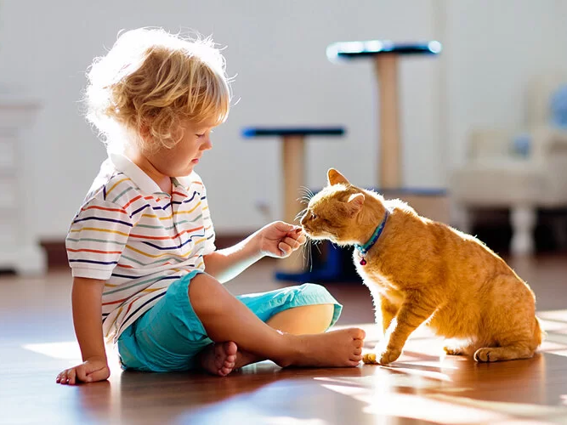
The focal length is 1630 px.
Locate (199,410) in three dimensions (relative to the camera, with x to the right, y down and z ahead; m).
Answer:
(-0.13, 0.31, 2.58)

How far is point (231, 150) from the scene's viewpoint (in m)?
9.21

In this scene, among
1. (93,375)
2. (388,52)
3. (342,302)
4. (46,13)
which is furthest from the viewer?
(46,13)

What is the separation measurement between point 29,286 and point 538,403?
4.52 metres

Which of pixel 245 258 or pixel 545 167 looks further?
pixel 545 167

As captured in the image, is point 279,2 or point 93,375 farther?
point 279,2

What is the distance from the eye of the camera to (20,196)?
25.9 ft

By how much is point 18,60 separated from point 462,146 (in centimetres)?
283

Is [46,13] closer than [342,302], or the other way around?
[342,302]

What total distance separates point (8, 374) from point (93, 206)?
512 mm

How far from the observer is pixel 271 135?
6.83 m

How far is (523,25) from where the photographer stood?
9969 mm

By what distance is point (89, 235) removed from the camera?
116 inches

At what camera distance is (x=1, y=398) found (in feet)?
9.47

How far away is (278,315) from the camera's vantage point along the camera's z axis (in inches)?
132

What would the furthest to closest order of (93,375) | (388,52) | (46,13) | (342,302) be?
(46,13) → (388,52) → (342,302) → (93,375)

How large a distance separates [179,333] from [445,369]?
0.54m

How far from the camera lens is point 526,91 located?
10.1 m

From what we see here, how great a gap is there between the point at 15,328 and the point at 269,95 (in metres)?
4.84

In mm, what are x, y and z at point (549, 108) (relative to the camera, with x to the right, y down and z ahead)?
(1564, -612, 9554)

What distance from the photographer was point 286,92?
9374 mm

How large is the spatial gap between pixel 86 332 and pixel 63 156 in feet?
19.2

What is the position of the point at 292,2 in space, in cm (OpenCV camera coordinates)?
(5, -121, 935)
